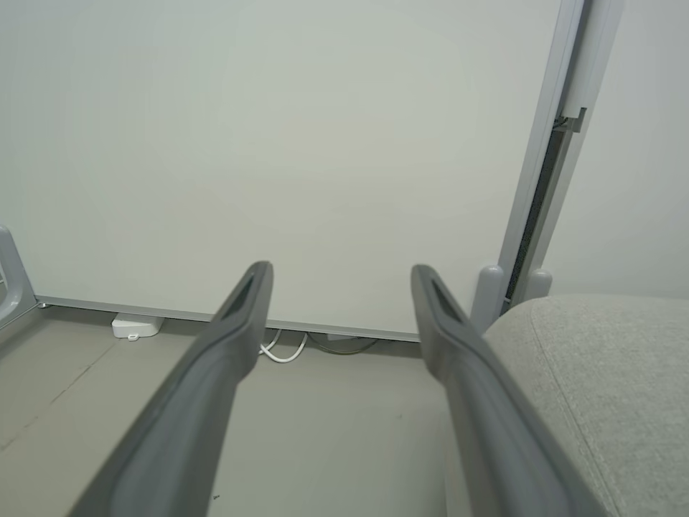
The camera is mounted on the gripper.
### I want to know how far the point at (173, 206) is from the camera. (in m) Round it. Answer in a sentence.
That's 0.62 m.

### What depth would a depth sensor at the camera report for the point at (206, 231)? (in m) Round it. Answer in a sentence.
The depth is 0.64 m.

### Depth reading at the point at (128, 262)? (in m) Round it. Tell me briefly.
0.69 m or so.

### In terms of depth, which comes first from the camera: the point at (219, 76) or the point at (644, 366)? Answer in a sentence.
The point at (644, 366) is closer.

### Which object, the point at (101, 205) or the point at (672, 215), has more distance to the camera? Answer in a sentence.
It would be the point at (101, 205).

